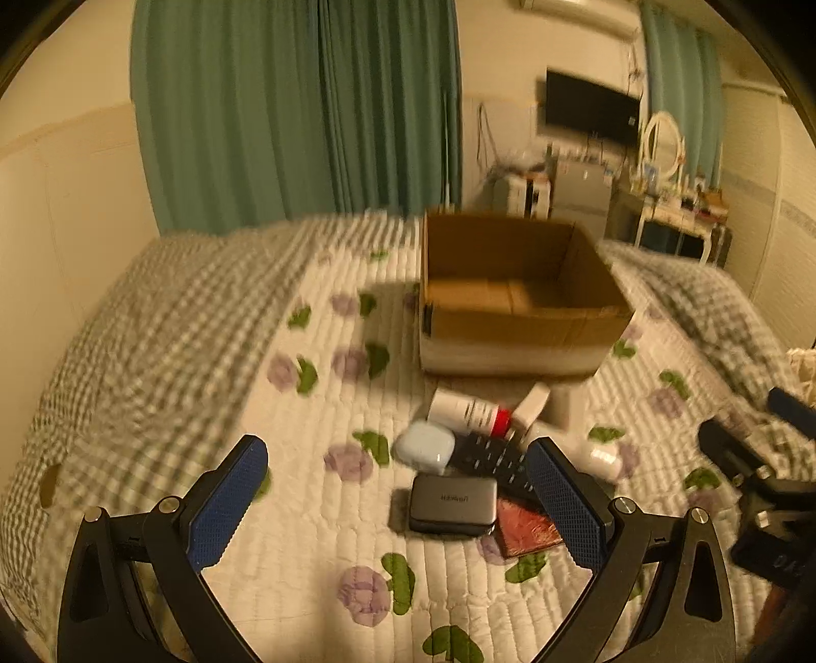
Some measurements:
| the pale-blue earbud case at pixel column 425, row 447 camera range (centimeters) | 27 |
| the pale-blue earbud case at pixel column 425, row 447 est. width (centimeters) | 5 |
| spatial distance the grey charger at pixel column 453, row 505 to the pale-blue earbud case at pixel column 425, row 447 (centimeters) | 7 |
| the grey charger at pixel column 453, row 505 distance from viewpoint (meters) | 0.21 |
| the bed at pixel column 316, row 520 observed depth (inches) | 8 |
